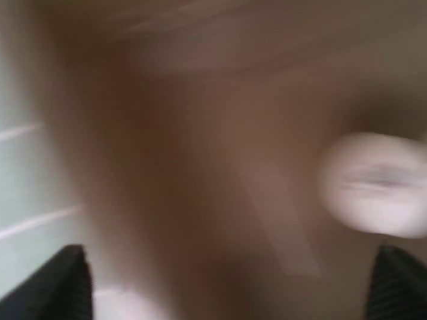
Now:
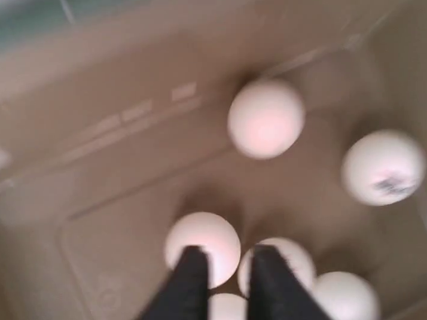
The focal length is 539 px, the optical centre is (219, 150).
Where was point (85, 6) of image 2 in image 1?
out of view
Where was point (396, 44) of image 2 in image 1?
out of view
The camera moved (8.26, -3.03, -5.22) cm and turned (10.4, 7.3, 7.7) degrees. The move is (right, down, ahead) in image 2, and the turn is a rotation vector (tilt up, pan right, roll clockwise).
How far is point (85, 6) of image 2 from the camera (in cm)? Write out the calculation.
Match in image 1: out of view, so can't triangulate
Depth ≈ 29.9 cm
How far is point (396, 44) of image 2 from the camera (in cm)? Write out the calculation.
Match in image 1: out of view, so can't triangulate
Depth ≈ 30.1 cm
